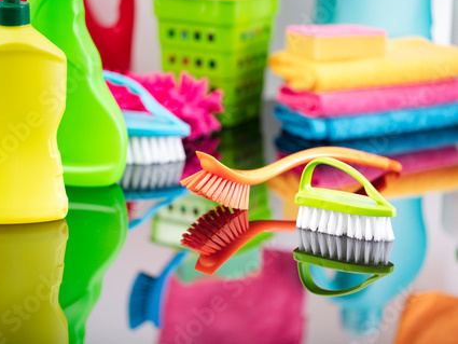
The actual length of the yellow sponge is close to 0.15 m.
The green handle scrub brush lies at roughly 1.39 m from the camera.
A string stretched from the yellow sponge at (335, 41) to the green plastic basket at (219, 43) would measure 0.17 m.
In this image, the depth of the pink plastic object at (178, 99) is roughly 1.78 m.
